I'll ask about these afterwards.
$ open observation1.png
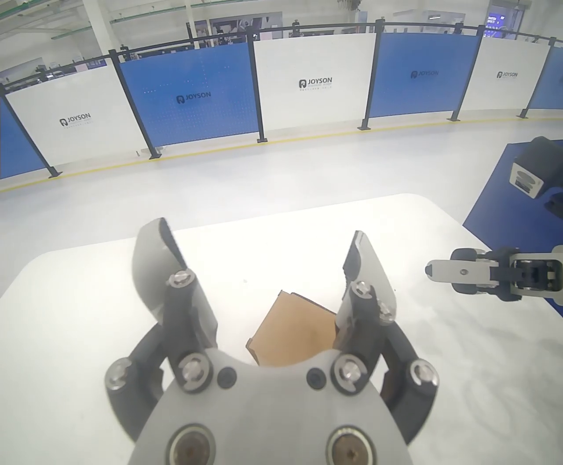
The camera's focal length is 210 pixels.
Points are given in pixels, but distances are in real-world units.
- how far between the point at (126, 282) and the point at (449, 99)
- 409.1 cm
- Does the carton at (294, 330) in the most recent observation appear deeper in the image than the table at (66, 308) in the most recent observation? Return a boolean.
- false
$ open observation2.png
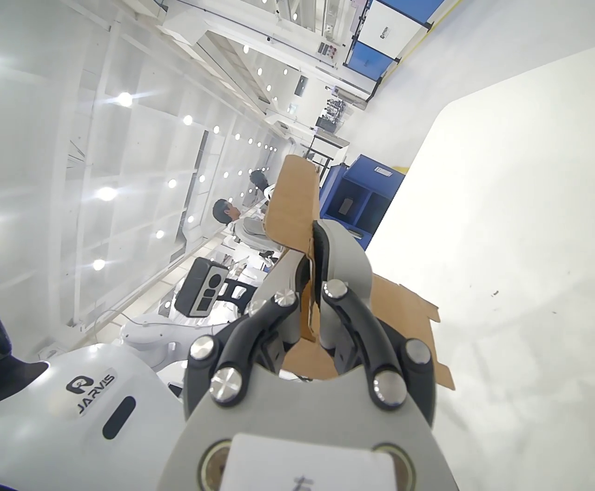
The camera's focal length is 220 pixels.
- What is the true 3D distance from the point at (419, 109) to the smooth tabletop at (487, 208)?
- 301.9 cm
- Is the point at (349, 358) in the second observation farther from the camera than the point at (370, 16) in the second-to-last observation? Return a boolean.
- false
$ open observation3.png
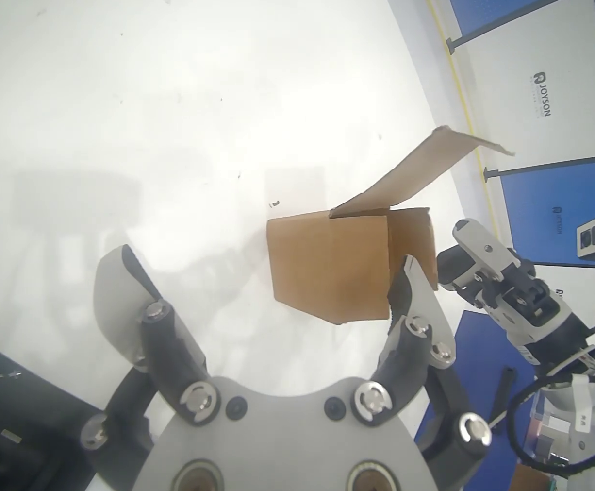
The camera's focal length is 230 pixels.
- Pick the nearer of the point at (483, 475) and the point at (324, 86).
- the point at (324, 86)
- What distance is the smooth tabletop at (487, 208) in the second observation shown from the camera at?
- 38.4 cm
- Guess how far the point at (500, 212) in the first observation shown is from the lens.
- 42.2 cm
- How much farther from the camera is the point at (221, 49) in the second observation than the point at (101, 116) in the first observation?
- 232.9 cm
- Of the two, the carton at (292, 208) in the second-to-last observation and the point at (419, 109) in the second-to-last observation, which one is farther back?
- the point at (419, 109) in the second-to-last observation
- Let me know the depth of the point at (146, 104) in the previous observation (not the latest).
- 371.2 cm
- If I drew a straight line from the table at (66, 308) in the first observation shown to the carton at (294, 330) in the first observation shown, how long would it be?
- 42.6 cm
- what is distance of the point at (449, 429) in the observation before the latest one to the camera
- 28.4 cm
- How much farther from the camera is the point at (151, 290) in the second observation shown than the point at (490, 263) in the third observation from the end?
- 474.6 cm
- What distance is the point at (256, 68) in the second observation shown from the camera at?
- 573.6 cm
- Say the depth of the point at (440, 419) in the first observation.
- 21.2 cm
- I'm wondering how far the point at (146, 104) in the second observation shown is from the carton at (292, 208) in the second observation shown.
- 515.8 cm
